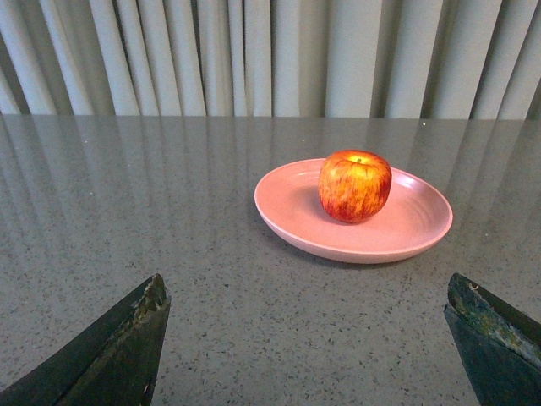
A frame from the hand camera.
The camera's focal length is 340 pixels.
Operator: Suppose a robot drags the apple a little to the right. Relative to the image, is that away from the centre or toward the centre?
Robot: away from the centre
Operator: If a spotlight crossed the photo starting at the left edge, would it light the apple before or after lighting the centre?
Robot: after
